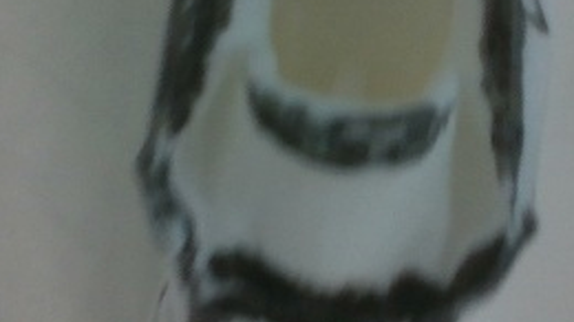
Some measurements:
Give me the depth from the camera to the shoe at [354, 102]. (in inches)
roughly 4.8 inches

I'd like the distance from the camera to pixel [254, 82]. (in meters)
roughly 0.123 meters

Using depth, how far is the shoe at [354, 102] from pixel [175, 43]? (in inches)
roughly 1.0 inches

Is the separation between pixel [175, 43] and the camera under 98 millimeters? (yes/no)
no

